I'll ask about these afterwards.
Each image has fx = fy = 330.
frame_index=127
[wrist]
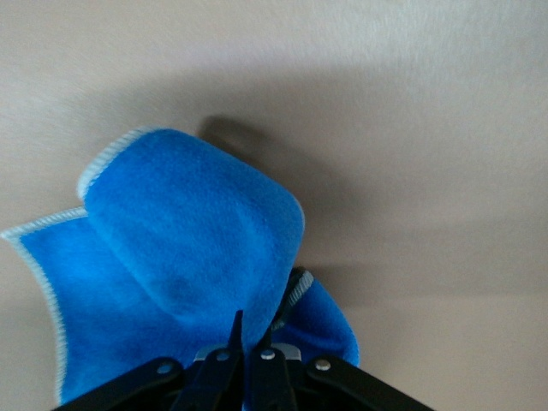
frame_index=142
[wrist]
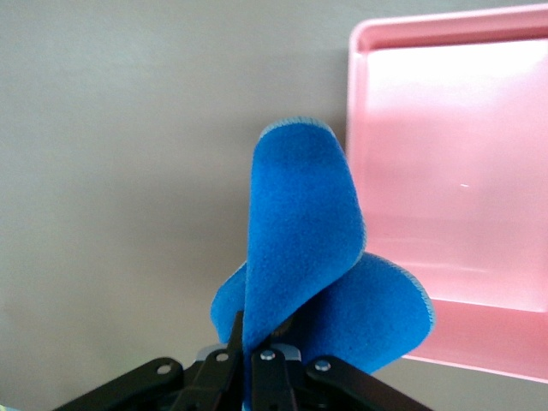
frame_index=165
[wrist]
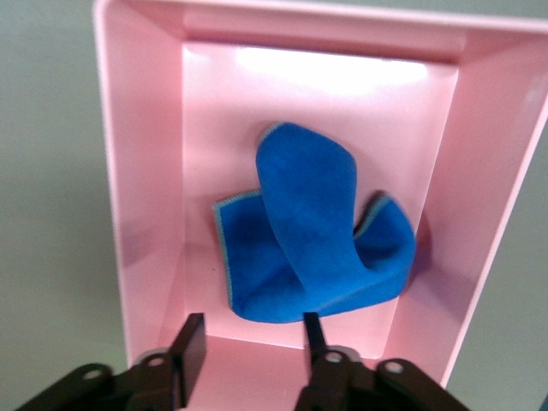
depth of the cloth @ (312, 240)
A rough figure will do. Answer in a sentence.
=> The camera is 25cm from the cloth @ (312, 240).
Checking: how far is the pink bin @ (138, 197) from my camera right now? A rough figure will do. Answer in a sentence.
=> I'd estimate 24cm.
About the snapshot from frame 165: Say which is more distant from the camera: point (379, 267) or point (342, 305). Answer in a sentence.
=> Point (342, 305) is the farther one.
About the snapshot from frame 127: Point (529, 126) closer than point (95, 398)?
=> No
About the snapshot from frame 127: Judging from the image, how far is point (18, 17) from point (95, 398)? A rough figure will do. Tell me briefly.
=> approx 16cm
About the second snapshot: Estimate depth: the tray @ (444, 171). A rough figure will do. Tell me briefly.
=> About 36cm from the camera.
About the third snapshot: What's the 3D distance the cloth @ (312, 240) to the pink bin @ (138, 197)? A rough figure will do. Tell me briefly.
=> Somewhere around 13cm.
